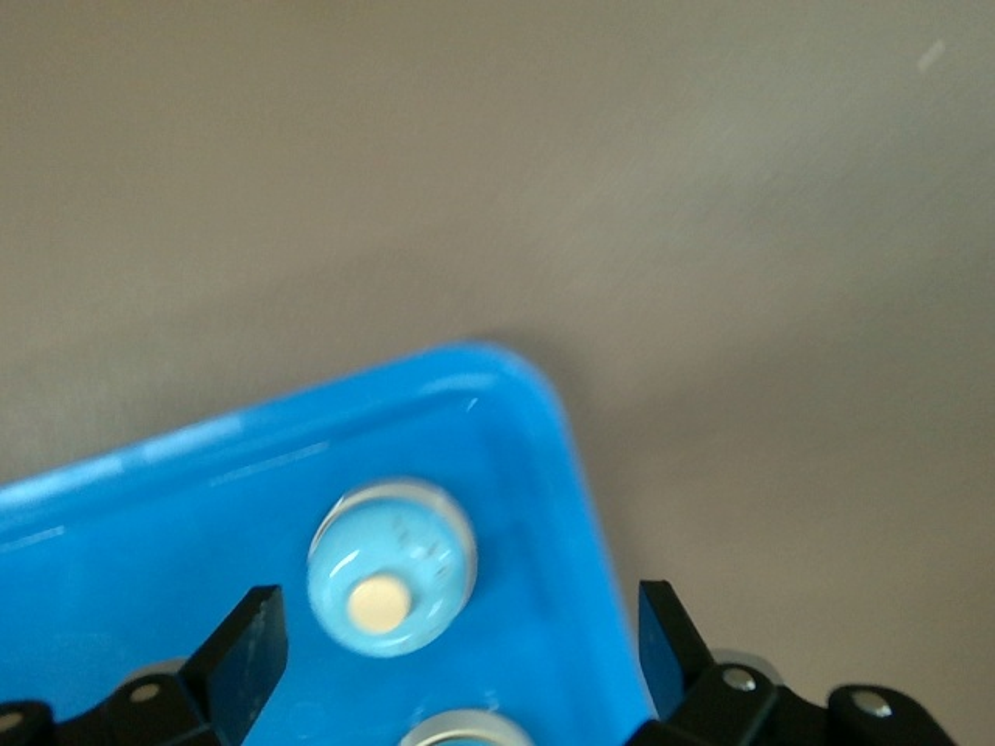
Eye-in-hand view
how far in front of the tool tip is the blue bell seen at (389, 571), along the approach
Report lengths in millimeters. around 42 millimeters
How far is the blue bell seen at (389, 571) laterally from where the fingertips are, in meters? left 0.027 meters
